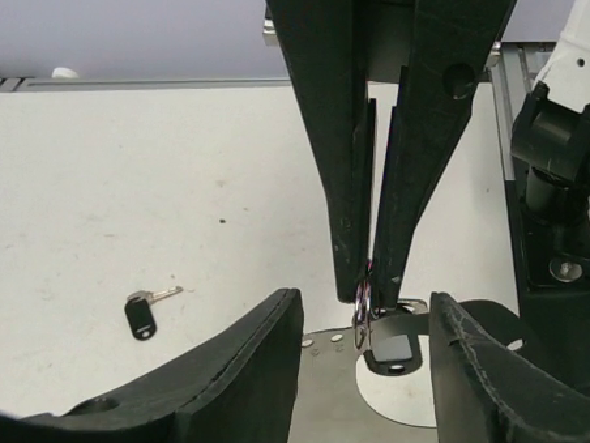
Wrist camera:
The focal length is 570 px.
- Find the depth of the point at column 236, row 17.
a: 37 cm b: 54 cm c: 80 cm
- c
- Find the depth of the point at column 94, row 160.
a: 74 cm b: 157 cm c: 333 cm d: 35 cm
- a
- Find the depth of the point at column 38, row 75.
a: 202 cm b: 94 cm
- b
